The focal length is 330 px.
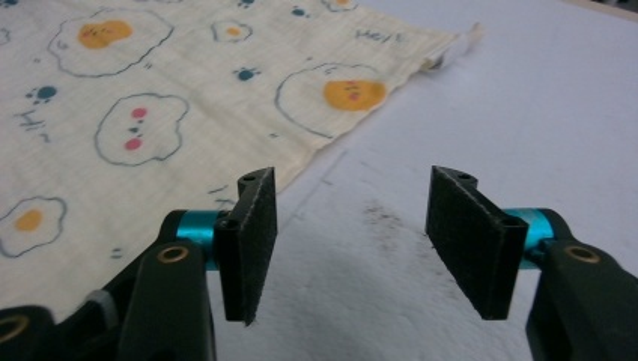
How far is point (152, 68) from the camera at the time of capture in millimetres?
209

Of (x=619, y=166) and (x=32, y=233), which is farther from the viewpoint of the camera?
(x=619, y=166)

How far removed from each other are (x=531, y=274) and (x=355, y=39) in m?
0.184

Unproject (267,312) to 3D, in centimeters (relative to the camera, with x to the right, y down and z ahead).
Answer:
(-2.0, 5.1, 12.5)

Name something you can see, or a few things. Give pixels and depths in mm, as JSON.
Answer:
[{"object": "cloth", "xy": [151, 91], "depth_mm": 196}]

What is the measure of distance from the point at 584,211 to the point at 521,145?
0.045 metres

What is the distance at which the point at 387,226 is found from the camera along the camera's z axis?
0.489 feet

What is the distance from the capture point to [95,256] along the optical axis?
0.135m

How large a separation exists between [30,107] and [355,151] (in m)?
0.184

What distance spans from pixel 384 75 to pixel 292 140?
8.2 cm

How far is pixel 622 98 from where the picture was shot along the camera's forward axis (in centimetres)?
21.0

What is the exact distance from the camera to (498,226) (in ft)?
0.222

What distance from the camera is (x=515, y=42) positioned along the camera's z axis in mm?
243

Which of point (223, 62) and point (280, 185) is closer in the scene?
point (280, 185)

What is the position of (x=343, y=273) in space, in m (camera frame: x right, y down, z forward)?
(0.010, 0.038, 0.135)

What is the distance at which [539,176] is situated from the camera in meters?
0.169

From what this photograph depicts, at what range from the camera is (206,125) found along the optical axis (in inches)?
7.12

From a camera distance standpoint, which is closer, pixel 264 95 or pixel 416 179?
pixel 416 179
